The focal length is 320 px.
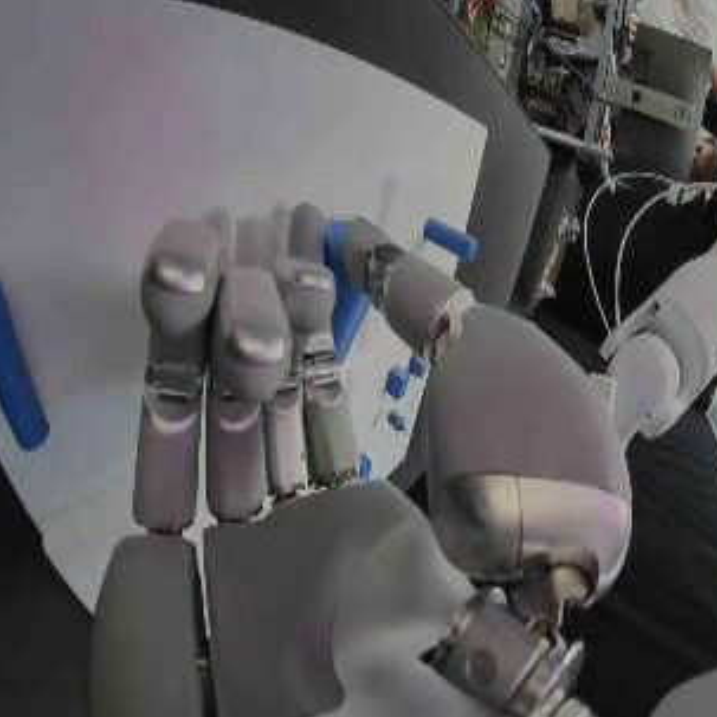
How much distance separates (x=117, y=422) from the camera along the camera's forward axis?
12.3cm

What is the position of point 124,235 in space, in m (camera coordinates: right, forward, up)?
(-0.088, 0.096, 0.034)

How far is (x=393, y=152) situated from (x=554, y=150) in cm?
134.1

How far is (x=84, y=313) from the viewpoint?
0.095 metres

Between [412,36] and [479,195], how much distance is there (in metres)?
0.197

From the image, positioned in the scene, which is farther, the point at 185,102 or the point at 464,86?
the point at 464,86

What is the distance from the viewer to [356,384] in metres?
0.267

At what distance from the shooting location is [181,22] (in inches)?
2.94

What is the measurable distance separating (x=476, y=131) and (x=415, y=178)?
11.1 centimetres

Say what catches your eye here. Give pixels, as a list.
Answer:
- short blue peg (351,285)

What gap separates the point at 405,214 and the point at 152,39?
0.183m

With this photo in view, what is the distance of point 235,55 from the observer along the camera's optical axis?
3.72 inches

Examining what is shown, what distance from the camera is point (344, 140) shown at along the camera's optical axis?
15.3 cm

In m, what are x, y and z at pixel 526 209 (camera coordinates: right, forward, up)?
(0.321, 0.521, 0.219)

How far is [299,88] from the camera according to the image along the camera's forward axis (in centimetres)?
12.1

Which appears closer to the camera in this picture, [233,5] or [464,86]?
[233,5]

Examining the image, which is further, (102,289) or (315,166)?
(315,166)

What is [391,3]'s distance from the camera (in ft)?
0.436
